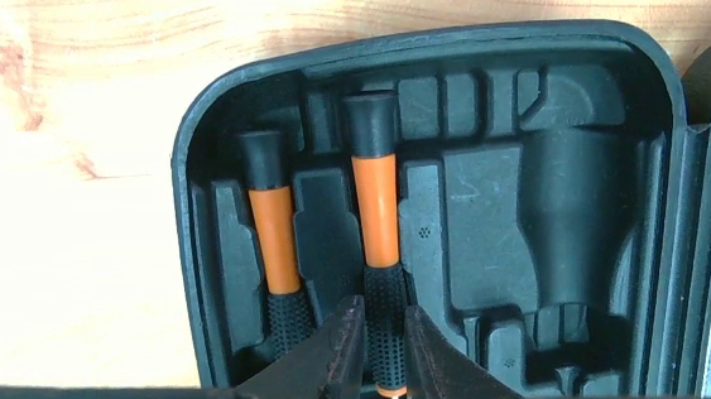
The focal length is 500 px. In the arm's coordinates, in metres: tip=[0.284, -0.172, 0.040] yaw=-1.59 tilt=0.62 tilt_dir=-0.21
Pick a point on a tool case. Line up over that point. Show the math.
Tool case: at (591, 193)
Going straight down, the gripper lands at: (381, 313)
Error right in the image ≈ 0.071 m
Error up in the image ≈ 0.034 m
Image right, in the arm's axes = (cos(yaw), sin(yaw)) = (cos(-1.59), sin(-1.59)) = (-0.019, -1.000)
Image up, in the arm's axes = (-sin(yaw), cos(yaw)) = (1.000, -0.019)
Move = error right * image right + error up * image up = 0.071 * (-0.019, -1.000) + 0.034 * (1.000, -0.019) = (0.033, -0.072) m
Target = tip + move = (0.284, -0.172) + (0.033, -0.072) = (0.317, -0.244) m
Length of the move = sqrt(0.033^2 + (-0.072)^2) = 0.079 m
Already lined up (within 0.02 m)? 0.079 >= 0.02, so no
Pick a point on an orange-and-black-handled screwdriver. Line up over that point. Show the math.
Orange-and-black-handled screwdriver: at (371, 109)
Going straight down, the gripper lands at: (381, 313)
Error right in the image ≈ -0.004 m
Error up in the image ≈ 0.059 m
Image right, in the arm's axes = (cos(yaw), sin(yaw)) = (cos(-1.59), sin(-1.59)) = (-0.019, -1.000)
Image up, in the arm's axes = (-sin(yaw), cos(yaw)) = (1.000, -0.019)
Move = error right * image right + error up * image up = -0.004 * (-0.019, -1.000) + 0.059 * (1.000, -0.019) = (0.059, 0.003) m
Target = tip + move = (0.284, -0.172) + (0.059, 0.003) = (0.343, -0.169) m
Length of the move = sqrt(0.059^2 + 0.003^2) = 0.059 m
Already lined up (within 0.02 m)? 0.059 >= 0.02, so no
